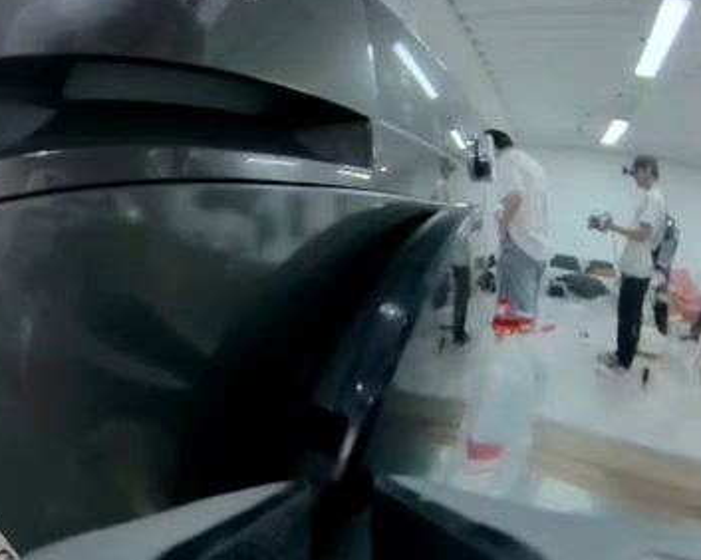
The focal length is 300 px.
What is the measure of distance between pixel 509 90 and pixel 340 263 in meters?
4.646

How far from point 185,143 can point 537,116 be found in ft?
18.062

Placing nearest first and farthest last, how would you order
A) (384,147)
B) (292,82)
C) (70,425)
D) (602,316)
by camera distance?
(70,425)
(292,82)
(384,147)
(602,316)

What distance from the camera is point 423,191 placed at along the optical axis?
0.229m

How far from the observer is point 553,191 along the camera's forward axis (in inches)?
187.73

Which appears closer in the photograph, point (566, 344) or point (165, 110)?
point (165, 110)

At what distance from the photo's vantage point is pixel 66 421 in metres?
0.064

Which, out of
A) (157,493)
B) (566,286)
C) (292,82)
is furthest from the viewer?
(566,286)

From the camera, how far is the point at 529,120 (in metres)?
4.249

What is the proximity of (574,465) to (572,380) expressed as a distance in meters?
1.005

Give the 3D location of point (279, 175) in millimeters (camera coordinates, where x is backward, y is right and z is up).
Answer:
(-122, -29, 44)

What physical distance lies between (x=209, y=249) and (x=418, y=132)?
17.5cm

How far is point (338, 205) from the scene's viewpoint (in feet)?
0.495

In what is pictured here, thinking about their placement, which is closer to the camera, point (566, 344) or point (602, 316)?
point (566, 344)

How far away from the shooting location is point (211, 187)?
99mm

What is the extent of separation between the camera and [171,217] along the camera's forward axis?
8.9cm

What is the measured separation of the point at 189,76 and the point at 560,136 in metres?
6.146

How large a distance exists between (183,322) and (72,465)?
0.213 feet

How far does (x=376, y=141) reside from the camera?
0.566 ft

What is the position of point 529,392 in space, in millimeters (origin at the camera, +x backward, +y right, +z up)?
(-582, 401, -236)

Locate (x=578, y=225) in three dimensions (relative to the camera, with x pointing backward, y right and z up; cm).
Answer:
(-456.4, 391.1, 106.2)

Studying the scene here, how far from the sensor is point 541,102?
3.568 meters

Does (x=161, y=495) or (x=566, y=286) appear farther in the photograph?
(x=566, y=286)
